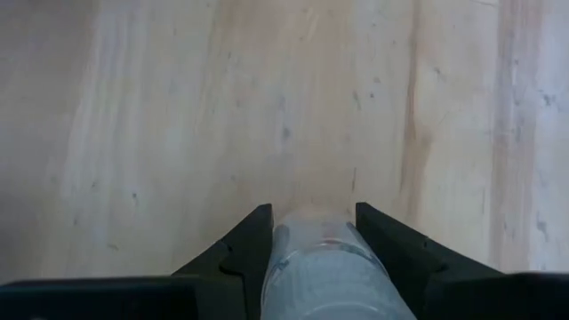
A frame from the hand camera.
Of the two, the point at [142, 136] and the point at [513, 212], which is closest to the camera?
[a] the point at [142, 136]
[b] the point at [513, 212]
a
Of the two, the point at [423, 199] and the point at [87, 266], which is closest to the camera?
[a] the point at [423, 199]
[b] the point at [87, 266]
b
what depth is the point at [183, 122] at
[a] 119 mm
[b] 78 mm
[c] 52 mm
a
